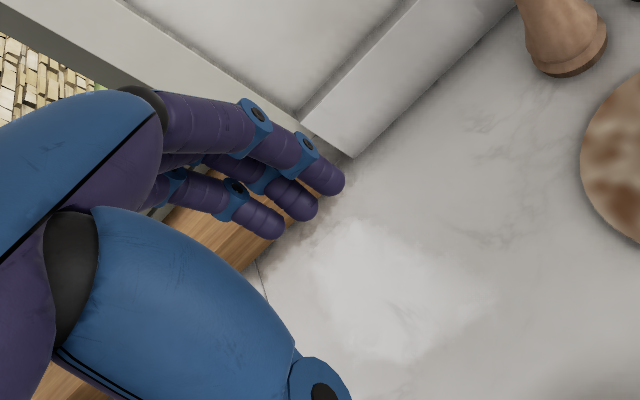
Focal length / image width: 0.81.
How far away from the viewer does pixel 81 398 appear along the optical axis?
80.0 centimetres

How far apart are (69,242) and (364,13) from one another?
1.656 ft

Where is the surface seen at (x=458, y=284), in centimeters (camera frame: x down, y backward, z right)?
(8.0, -49.7, 13.1)

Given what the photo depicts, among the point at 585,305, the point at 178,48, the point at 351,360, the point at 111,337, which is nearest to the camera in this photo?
the point at 111,337

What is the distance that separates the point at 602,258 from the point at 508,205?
0.096 meters

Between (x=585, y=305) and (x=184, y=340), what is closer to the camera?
(x=184, y=340)

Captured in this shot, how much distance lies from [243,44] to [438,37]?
0.687 feet

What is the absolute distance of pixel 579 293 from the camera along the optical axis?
42.3 centimetres

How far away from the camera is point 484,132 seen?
1.764ft

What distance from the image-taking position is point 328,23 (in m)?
0.532

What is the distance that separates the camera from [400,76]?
1.916ft

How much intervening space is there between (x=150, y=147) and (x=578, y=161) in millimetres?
438

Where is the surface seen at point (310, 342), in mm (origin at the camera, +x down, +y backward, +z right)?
(161, -593, -11)

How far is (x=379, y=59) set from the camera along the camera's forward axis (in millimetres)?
559

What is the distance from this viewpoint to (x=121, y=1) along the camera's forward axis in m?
0.448

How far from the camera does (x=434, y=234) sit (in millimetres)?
534

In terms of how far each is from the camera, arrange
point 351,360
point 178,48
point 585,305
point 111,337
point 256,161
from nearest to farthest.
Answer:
point 111,337
point 256,161
point 585,305
point 178,48
point 351,360

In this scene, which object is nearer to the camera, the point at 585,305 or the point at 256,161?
the point at 256,161

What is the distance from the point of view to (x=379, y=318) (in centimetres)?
54.3

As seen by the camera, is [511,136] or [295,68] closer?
[511,136]

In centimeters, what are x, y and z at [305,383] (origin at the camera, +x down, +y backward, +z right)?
(3.7, -10.4, -0.3)

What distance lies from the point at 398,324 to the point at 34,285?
480 mm
